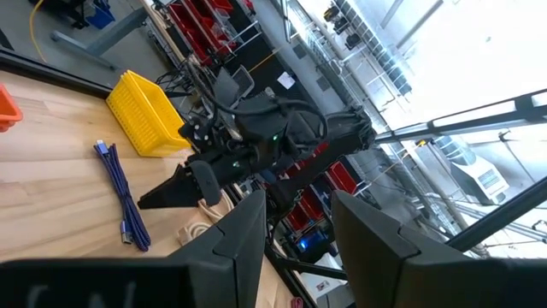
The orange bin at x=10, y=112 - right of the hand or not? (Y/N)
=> N
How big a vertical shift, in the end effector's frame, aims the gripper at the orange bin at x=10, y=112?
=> The orange bin at x=10, y=112 is 14 mm up.
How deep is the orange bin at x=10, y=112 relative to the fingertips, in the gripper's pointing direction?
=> Roughly 116 mm.
